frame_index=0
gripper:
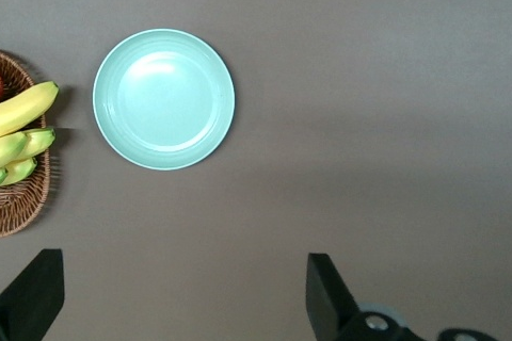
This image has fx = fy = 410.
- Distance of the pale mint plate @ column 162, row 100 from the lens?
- approx. 597 mm
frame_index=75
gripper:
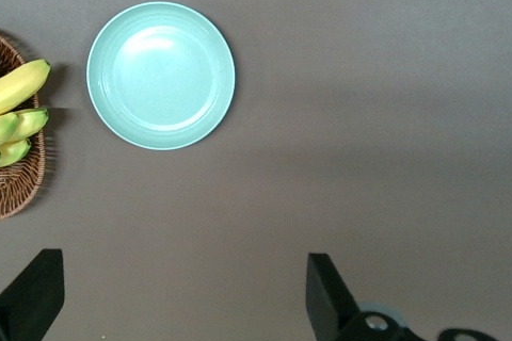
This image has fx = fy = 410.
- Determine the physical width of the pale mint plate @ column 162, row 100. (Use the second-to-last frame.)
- approx. 199 mm
